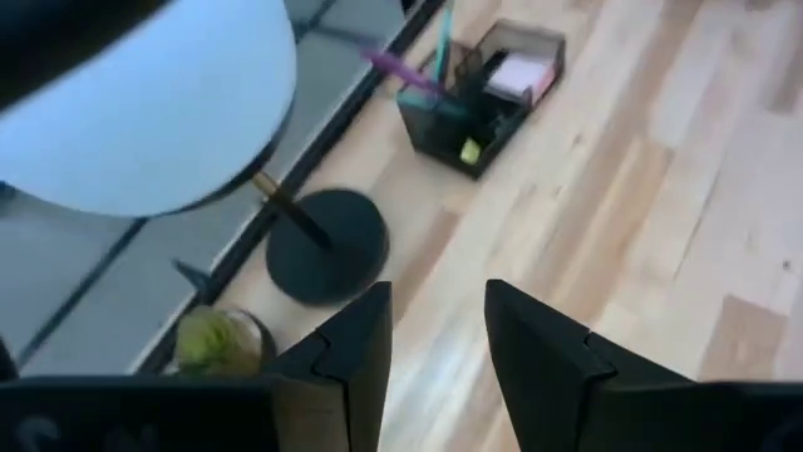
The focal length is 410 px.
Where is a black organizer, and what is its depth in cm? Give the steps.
Pixel: (481, 117)
Edges: (424, 152), (528, 28)
Size in the image = √((528 − 424)² + (152 − 28)²) = 162 px
Real size ≈ 21.2 cm
Depth = focal length × real size ÷ size in the image = 410 × 21.2 ÷ 162 = 53.7 cm
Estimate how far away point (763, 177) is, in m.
0.41
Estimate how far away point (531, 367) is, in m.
0.08
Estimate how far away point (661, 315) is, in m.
0.38
